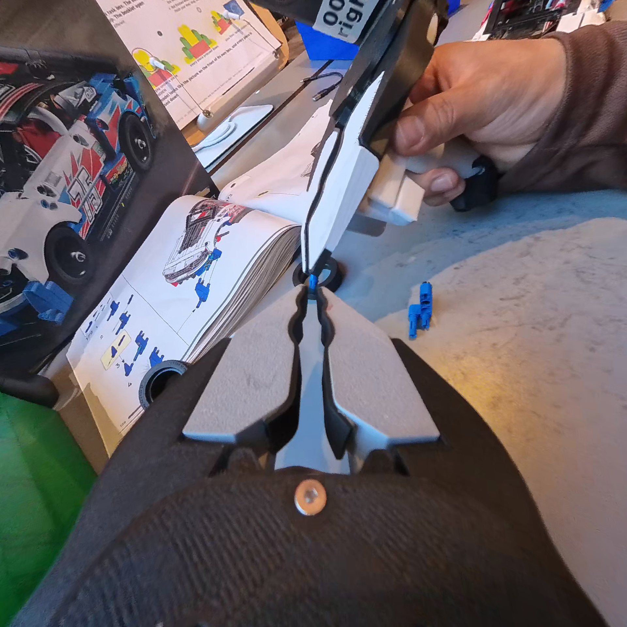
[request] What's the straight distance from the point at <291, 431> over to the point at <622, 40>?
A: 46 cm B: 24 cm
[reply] B
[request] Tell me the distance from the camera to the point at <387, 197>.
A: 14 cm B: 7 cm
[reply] A
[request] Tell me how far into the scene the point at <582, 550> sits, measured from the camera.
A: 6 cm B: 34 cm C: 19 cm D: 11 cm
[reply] D
